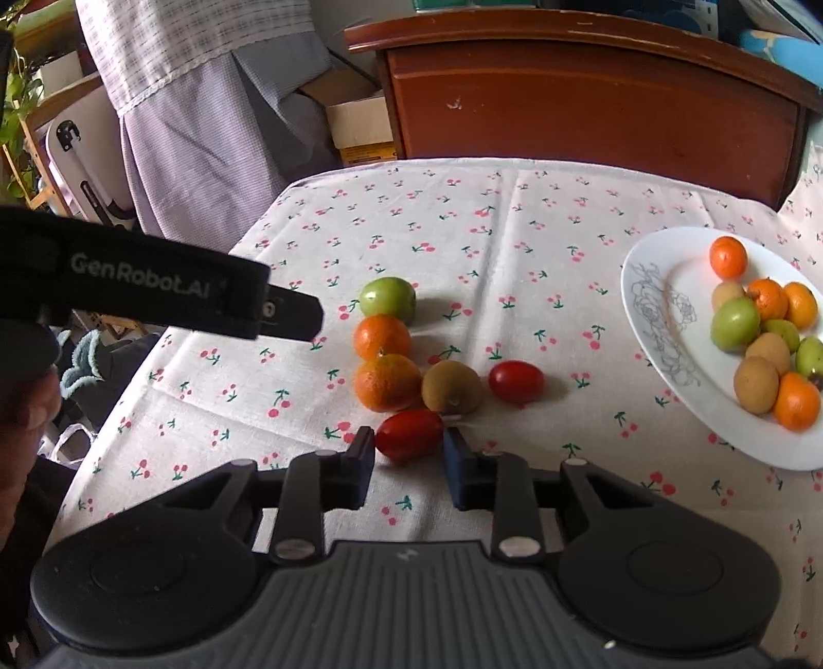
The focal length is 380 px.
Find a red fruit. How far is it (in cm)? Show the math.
Position in the image: (409, 434)
Edges: (401, 410), (417, 458)
Size in pixels = √((417 − 401)² + (458 − 410)²) = 51 px
Actual size ≈ 2.1 cm
Distance = focal length × actual size / size in pixels = 380 × 2.1 / 51 = 15.6 cm
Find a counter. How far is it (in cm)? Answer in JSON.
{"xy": [463, 232], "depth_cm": 28.4}
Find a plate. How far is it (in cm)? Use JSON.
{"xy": [664, 330], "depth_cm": 17.6}
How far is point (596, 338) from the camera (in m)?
0.195
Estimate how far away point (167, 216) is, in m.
0.510
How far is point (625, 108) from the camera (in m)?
0.259
